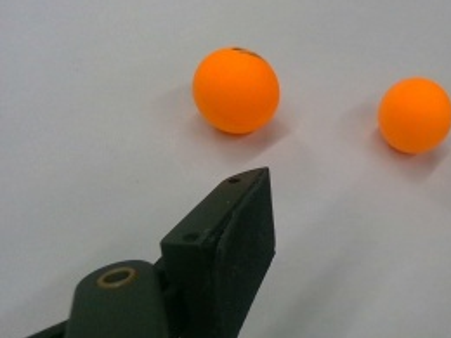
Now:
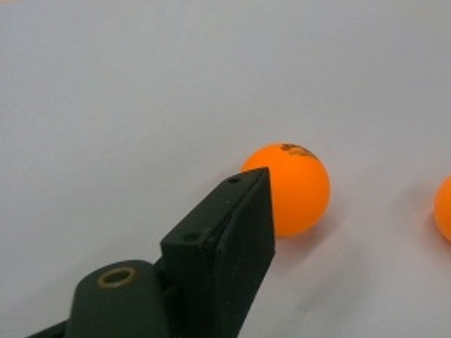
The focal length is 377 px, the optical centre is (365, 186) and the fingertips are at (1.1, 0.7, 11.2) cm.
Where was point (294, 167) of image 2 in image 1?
[242, 67]
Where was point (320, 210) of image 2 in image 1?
[269, 111]
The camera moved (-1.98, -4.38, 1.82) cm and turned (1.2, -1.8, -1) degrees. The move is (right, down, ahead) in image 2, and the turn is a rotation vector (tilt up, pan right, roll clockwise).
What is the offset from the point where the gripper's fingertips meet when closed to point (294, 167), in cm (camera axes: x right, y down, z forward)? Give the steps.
Match in image 1: (242, 67)
Lens distortion: small
Without the rotation = (242, 67) rotated by (-1.2, 1.8, 1) degrees = (258, 75)
Shift in y = 75 - 167 = -92 px
Pixels from centre = 75 - 186 = -111 px
Depth = (focal length × move down - pixels from centre × move ahead) / shift = (377 × (-4.38) - (-111) × 1.82) / (-92) = (-1651.26 - (-202.02)) / (-92) = -1449.24 / (-92) = 15.8 cm
Right of the camera = (x - centre x) × depth / focal length = (294 - 365) × 15.8 / 377 = -3.0 cm
Down from the camera = (y - centre y) × depth / focal length = (167 - 186) × 15.8 / 377 = -0.8 cm
Offset = (right, down, depth) - fingertips = (-3.0, -0.8, 15.8) - (1.1, 0.7, 11.2) = (-4.1, -1.5, 4.6) cm
Between the fingers? no
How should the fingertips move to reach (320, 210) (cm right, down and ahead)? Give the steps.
Match in image 1: (269, 111)
Lens distortion: small
Without the rotation = (269, 111) rotated by (-1.2, 1.8, 1) degrees = (283, 118)
Shift in y = 118 - 210 = -92 px
Pixels from centre = 118 - 186 = -68 px
Depth = (focal length × move down - pixels from centre × move ahead) / shift = (377 × (-4.38) - (-68) × 1.82) / (-92) = (-1651.26 - (-123.76)) / (-92) = -1527.5 / (-92) = 16.6 cm
Right of the camera = (x - centre x) × depth / focal length = (320 - 365) × 16.6 / 377 = -2.0 cm
Down from the camera = (y - centre y) × depth / focal length = (210 - 186) × 16.6 / 377 = 1.1 cm
Offset = (right, down, depth) - fingertips = (-2.0, 1.1, 16.6) - (1.1, 0.7, 11.2) = (-3.1, 0.4, 5.4) cm
Between the fingers? no
